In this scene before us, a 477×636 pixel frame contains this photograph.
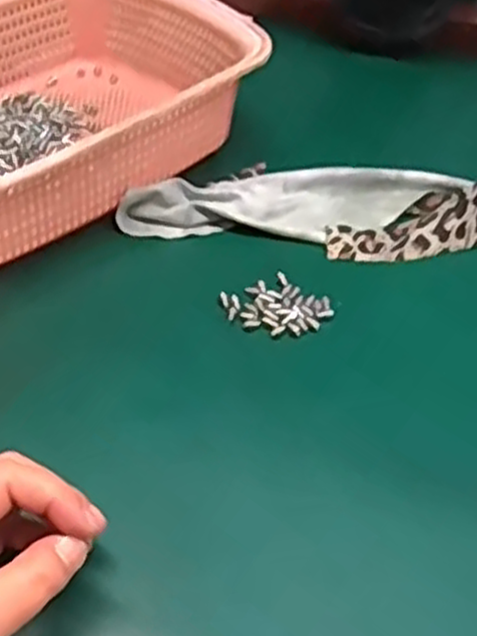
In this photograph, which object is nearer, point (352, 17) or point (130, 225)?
point (130, 225)

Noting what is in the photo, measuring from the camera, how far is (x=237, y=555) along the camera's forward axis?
0.358m

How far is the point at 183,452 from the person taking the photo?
0.394 metres

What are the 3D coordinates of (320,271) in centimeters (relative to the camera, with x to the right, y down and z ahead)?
(4.8, -2.6, 49.1)

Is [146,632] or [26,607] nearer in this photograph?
[26,607]

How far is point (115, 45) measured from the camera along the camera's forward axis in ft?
2.064

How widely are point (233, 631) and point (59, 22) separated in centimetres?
49.1

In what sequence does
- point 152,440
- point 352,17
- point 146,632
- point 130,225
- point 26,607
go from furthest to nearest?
point 352,17 > point 130,225 > point 152,440 > point 146,632 > point 26,607

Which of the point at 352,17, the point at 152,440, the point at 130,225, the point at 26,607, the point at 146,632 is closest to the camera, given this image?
the point at 26,607

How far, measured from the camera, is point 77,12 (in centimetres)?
62.1

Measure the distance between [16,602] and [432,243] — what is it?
34.6 centimetres

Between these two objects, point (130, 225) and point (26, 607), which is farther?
point (130, 225)

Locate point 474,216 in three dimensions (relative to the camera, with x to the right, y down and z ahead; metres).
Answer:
(0.145, -0.061, 0.518)

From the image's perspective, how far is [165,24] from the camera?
0.598 m

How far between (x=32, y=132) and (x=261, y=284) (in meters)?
0.217

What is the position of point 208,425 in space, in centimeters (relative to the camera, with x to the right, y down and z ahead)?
(-1.6, 5.7, 40.5)

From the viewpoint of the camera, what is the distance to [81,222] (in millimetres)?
490

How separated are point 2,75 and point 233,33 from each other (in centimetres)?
19.4

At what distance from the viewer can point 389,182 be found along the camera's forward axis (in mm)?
539

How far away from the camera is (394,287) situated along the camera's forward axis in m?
0.482

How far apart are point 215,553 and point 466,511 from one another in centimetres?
12.1

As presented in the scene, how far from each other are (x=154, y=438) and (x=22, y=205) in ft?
0.510

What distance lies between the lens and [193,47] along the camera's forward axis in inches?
23.13
